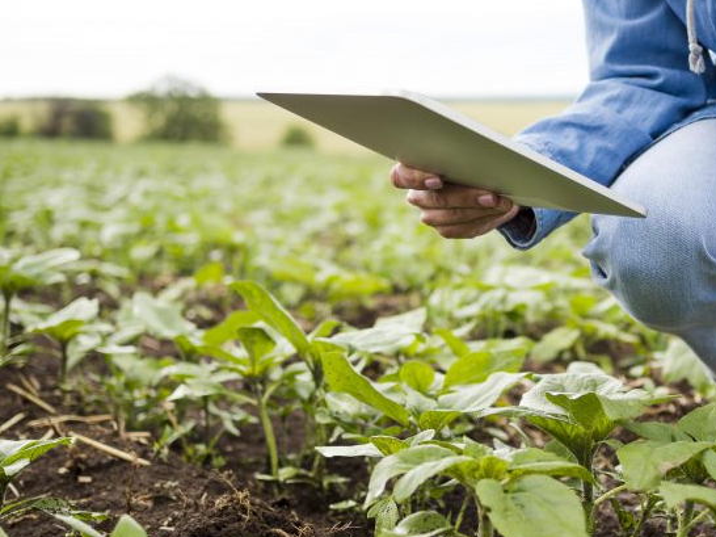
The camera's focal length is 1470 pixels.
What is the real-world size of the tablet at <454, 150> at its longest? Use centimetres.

About 26.6 cm

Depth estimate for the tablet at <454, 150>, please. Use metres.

About 0.969 m

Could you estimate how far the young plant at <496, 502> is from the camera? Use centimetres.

About 82.7 cm

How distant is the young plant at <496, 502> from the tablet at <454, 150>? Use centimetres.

About 25.3 cm

